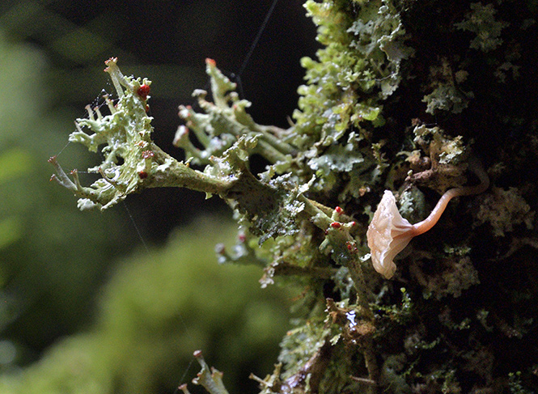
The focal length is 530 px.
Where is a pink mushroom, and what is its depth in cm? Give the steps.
Position in the image: (400, 230)
Edges: (370, 249), (485, 171)
Apparent span = √((485 - 370)² + (249 - 171)²) = 139 px
Real span ≈ 1.7 cm
Distance from the camera = focal length · real span / apparent span = 530 · 1.7 / 139 = 6.5 cm
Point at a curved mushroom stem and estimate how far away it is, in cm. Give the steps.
Position in the image: (451, 195)
Edges: (413, 235), (484, 170)
Apparent span = √((484 - 413)² + (235 - 170)²) = 96 px
Real span ≈ 1.3 cm
Distance from the camera = focal length · real span / apparent span = 530 · 1.3 / 96 = 7.2 cm
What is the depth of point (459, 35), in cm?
7.4
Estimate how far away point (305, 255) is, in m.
0.089
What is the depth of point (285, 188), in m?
0.069
